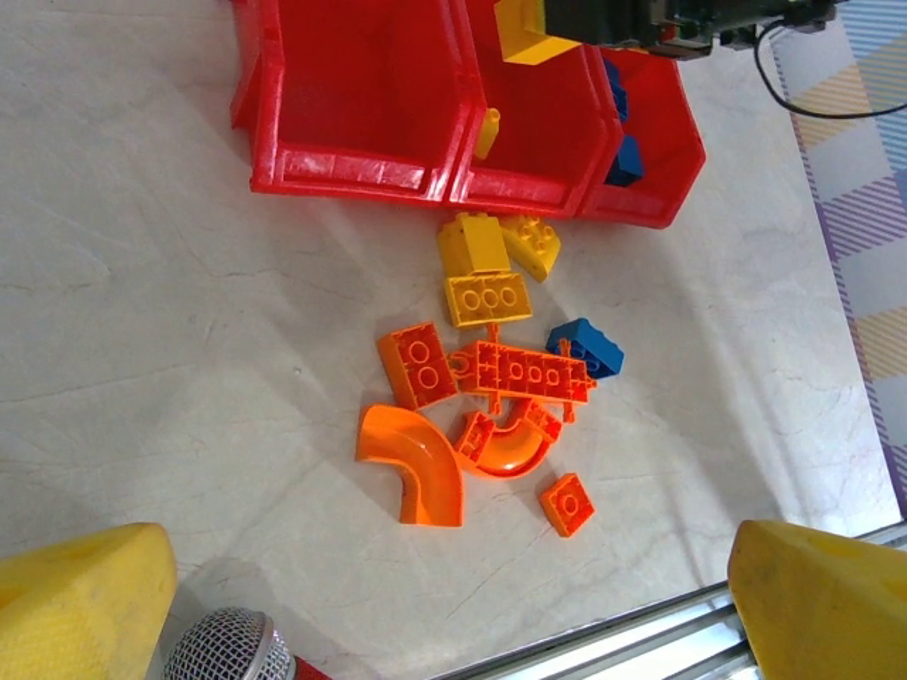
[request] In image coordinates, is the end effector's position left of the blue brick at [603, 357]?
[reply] Yes.
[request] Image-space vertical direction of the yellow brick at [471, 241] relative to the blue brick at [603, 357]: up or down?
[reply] Up.
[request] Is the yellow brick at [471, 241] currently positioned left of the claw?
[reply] No.
